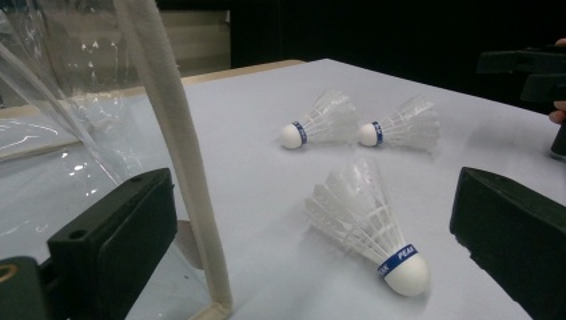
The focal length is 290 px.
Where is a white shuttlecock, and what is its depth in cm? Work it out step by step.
Pixel: (349, 207)
Edge pixels: (332, 171), (390, 285)
Apparent size = √((390 − 332)² + (285 − 171)²) = 128 px
Actual size ≈ 7.6 cm
Depth = focal length × actual size ÷ apparent size = 290 × 7.6 ÷ 128 = 17.2 cm
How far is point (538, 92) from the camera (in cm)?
25.5
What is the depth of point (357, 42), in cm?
94.5
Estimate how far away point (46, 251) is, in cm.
17.7
